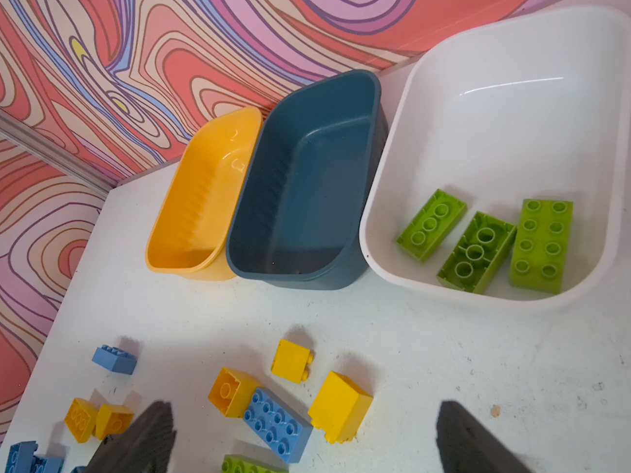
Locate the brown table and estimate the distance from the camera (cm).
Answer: not in this picture
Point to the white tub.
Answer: x=509, y=108
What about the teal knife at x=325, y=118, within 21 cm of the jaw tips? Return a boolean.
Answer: teal knife not visible
